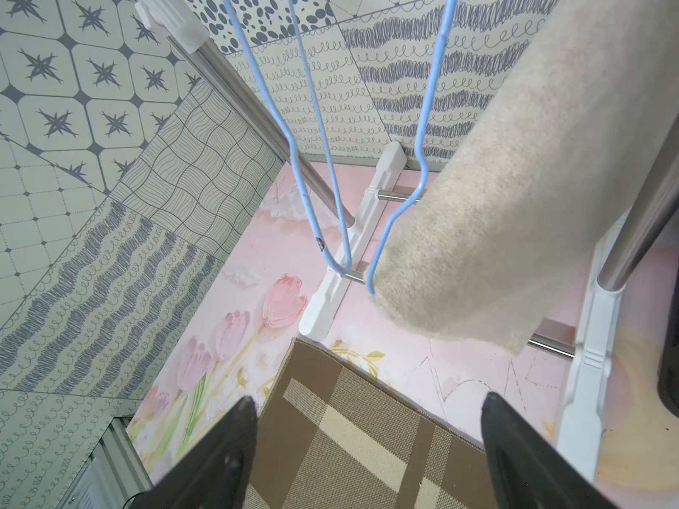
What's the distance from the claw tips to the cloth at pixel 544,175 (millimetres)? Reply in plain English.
That's about 145 mm.
